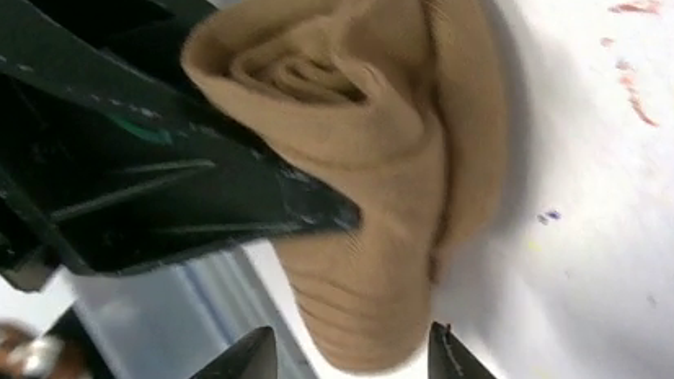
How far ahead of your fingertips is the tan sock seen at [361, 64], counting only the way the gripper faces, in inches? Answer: 1.2 in
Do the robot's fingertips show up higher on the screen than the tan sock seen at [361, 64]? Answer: no
